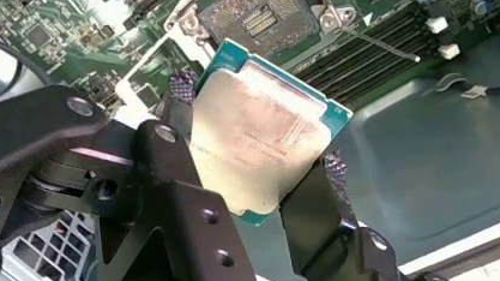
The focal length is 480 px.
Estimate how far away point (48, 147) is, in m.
0.091
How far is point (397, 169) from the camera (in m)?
0.268
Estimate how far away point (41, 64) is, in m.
0.316
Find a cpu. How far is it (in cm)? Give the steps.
Position in the image: (264, 131)
Opposite edges: (192, 100), (307, 171)
Size in pixels = sqrt((307 - 192)**2 + (171 - 100)**2) = 135 px
Physical size ~ 4.2 cm
Depth = focal length * physical size / size in pixels = 480 * 4.2 / 135 = 14.9 cm
